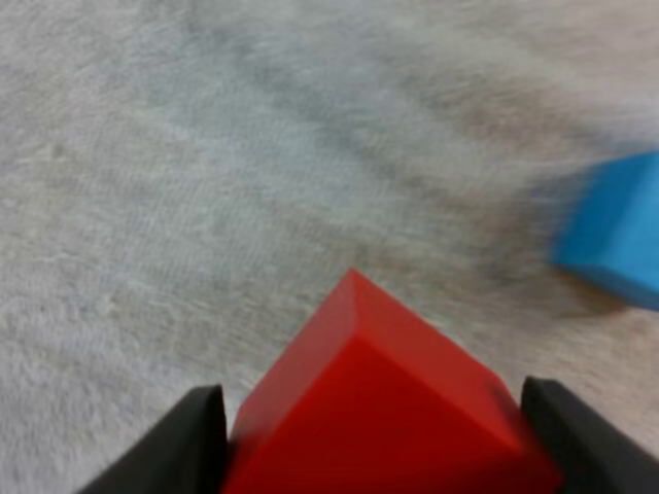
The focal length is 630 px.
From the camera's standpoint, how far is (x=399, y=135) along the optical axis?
21.3 centimetres

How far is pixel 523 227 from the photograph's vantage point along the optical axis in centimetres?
22.1

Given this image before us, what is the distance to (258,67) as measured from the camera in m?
0.207

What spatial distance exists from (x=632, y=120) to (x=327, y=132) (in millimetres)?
106

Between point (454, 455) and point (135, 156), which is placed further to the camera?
point (135, 156)

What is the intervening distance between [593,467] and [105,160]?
17.5 cm

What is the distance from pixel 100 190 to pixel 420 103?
11.1 cm

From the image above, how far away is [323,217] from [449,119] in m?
0.054

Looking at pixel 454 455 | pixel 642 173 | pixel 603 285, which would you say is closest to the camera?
pixel 454 455

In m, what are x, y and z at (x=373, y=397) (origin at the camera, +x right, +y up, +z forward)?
(0.005, -0.020, 0.090)

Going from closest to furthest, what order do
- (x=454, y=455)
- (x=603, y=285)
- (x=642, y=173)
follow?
(x=454, y=455) → (x=642, y=173) → (x=603, y=285)

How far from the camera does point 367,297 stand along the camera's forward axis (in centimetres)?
11.4

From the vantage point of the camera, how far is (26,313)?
0.211 m

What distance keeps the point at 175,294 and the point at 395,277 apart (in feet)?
0.250

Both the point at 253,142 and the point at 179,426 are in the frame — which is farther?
the point at 253,142

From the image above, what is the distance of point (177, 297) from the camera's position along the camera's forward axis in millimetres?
215

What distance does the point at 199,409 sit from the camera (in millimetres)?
101

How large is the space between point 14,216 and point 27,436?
0.248 feet

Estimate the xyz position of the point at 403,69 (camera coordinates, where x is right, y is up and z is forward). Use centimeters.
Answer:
(2.2, 6.3, 21.1)

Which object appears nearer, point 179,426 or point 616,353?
point 179,426

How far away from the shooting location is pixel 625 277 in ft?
0.622

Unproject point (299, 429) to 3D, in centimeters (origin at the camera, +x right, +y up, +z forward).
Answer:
(-0.6, -2.5, 9.2)

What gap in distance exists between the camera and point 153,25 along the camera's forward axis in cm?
20.3
